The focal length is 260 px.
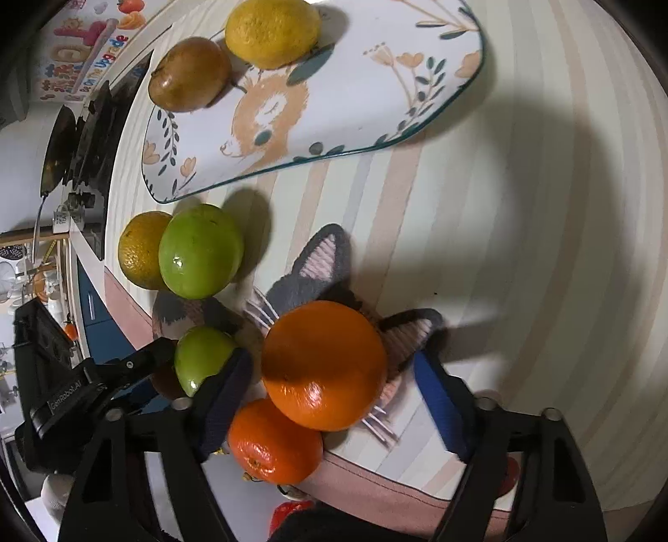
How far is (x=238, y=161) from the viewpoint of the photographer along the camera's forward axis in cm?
14.1

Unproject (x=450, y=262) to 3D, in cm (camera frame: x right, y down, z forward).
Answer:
(5.6, -1.0, 11.3)

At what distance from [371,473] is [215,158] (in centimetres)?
25.3

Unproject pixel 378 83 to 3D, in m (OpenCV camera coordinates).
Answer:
(0.025, -0.105, 0.104)

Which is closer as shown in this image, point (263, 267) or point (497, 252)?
point (497, 252)

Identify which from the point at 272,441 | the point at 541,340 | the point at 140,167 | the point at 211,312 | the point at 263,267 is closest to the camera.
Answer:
the point at 541,340

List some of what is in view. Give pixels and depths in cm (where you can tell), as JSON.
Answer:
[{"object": "small green fruit", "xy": [201, 357], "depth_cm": 14.3}, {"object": "brown fruit", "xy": [190, 74]}, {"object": "large orange", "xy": [325, 365], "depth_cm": 9.7}, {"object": "lemon", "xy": [274, 31]}, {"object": "striped tablecloth", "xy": [522, 250], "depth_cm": 9.6}, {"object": "decorated plate", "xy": [334, 108], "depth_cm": 11.6}]

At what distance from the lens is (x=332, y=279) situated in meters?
0.140

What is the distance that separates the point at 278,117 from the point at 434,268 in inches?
4.94

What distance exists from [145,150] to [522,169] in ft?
0.950

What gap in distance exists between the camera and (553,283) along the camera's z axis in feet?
0.297

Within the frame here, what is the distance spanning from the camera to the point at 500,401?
107 mm

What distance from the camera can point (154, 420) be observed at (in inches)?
2.41

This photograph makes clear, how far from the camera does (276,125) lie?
0.435ft

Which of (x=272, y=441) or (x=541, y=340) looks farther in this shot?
(x=272, y=441)

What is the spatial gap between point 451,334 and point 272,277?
10.9cm

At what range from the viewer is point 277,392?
0.106m

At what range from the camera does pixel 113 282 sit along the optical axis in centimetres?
30.5
